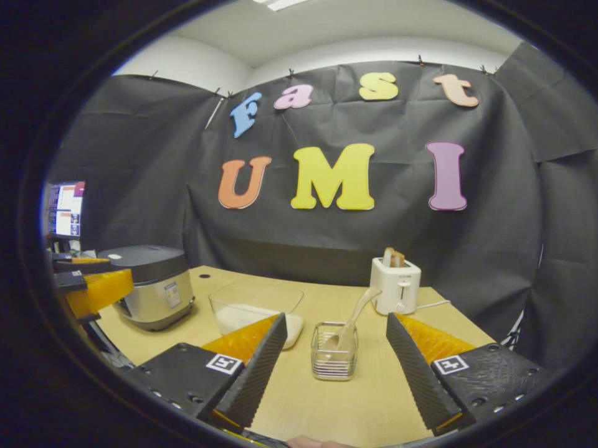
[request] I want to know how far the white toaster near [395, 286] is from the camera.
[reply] about 0.50 meters
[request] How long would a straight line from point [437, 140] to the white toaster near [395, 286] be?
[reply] about 0.65 meters
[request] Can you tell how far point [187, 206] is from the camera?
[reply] about 1.14 meters
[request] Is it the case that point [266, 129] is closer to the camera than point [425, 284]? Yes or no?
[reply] no
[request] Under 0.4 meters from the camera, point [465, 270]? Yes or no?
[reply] no
